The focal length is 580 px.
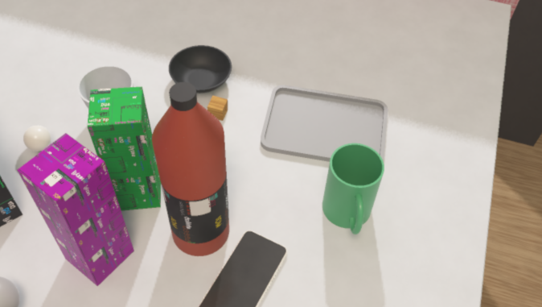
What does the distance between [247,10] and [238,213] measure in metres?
0.49

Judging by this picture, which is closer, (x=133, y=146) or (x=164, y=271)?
(x=133, y=146)

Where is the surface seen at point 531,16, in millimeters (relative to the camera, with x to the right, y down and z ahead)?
(748, -393, 1646)

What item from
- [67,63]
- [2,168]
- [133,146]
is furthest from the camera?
[67,63]

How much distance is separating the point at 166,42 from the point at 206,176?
51.3 cm

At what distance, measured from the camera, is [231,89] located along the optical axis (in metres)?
1.07

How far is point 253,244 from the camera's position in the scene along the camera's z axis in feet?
2.86

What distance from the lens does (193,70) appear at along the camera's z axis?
1.09 metres

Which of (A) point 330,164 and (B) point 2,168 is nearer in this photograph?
(A) point 330,164

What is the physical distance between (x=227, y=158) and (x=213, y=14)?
1.225ft

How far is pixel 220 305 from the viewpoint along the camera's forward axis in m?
0.81

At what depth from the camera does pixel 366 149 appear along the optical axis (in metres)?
0.86

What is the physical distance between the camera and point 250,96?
1.06 m

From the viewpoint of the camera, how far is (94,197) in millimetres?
709

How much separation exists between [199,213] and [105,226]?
0.12m

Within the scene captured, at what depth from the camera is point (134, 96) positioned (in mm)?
775

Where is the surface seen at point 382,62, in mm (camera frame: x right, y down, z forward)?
(218, -178, 1127)
